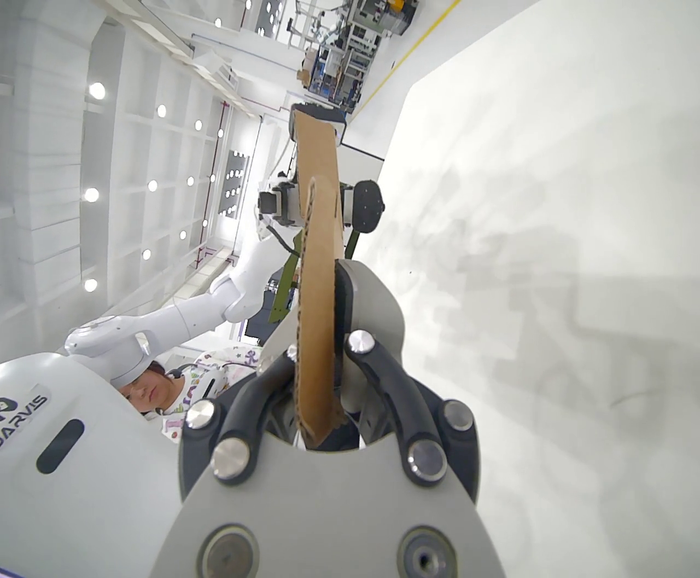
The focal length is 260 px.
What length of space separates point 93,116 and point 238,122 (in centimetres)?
267.7

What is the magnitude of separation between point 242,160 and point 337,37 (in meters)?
3.682

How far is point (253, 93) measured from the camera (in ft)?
16.840

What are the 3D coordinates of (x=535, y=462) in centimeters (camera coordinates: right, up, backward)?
(12.8, -12.8, -16.1)

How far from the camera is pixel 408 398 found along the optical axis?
0.067m

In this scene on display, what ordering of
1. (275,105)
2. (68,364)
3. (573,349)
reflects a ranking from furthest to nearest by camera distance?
1. (275,105)
2. (68,364)
3. (573,349)

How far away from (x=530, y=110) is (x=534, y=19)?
118mm

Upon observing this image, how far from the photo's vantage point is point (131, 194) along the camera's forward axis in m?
4.343

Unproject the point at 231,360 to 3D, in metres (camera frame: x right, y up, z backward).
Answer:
(-0.430, -0.331, -0.960)

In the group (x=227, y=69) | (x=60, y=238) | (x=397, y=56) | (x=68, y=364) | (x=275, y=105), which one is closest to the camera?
(x=68, y=364)

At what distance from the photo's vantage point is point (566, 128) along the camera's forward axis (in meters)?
0.198

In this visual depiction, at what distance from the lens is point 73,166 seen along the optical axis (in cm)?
352.9

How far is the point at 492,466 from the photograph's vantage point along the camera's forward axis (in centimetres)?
19.1

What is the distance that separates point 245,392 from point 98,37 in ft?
17.541

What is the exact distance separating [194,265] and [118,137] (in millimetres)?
3018

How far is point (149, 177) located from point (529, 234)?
236.20 inches

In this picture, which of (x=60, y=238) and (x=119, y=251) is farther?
(x=119, y=251)

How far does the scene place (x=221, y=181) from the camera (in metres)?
6.045

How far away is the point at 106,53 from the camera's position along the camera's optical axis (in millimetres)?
3160

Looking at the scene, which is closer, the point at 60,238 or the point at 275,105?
the point at 60,238

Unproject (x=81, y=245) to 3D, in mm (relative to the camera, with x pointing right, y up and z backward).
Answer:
(-4364, 435, -4024)

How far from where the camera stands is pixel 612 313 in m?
0.142

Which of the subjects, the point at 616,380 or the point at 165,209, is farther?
the point at 165,209
